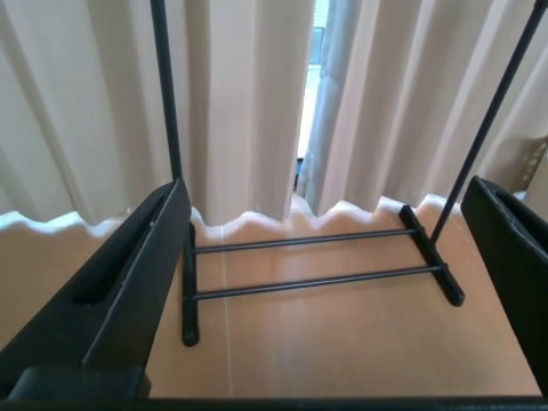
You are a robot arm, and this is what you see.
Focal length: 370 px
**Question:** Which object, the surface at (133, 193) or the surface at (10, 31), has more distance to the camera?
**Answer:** The surface at (133, 193) is further.

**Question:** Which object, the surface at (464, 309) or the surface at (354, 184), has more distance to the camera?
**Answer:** The surface at (354, 184) is further.

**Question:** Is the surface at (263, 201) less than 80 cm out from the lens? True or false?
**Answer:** False.

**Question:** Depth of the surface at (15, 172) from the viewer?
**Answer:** Depth: 104.8 cm.

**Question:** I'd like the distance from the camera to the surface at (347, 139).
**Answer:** 111.1 cm, roughly.

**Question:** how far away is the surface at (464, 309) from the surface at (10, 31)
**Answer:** They're about 128.3 cm apart.

